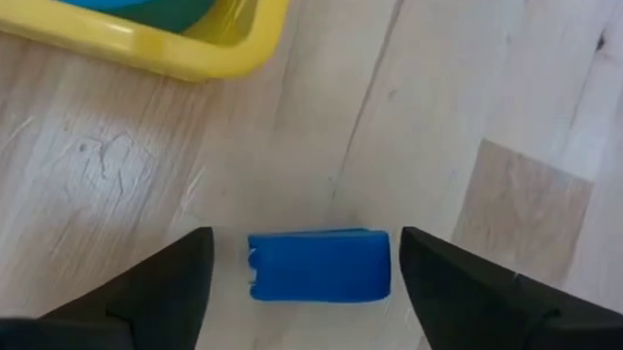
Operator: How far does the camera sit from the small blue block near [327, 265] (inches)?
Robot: 3.8
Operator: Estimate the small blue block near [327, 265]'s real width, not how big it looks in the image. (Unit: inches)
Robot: 0.7
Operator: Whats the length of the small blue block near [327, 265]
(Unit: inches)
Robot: 1.4
